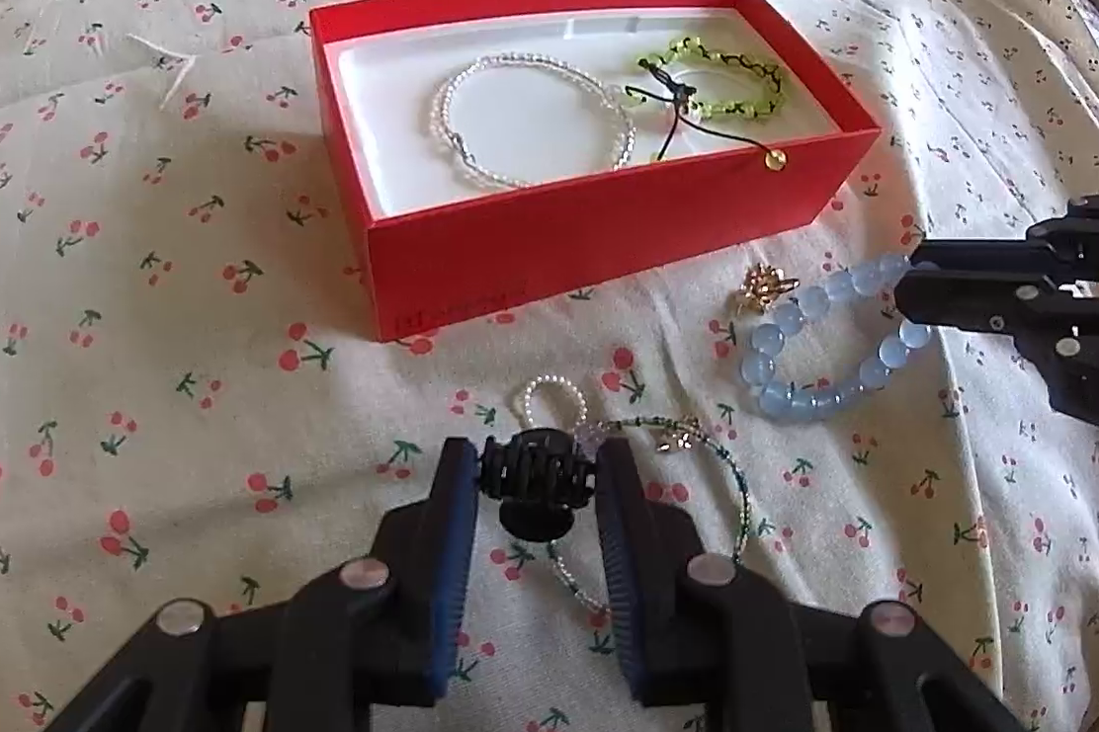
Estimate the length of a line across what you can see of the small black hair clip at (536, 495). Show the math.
True size ≈ 2.6 cm
Edge pixels: (534, 543), (540, 427)
Apparent size = √((540 − 534)² + (543 − 427)²) = 116 px
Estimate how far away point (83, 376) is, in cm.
14.9
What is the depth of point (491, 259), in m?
0.162
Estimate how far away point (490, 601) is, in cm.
14.7
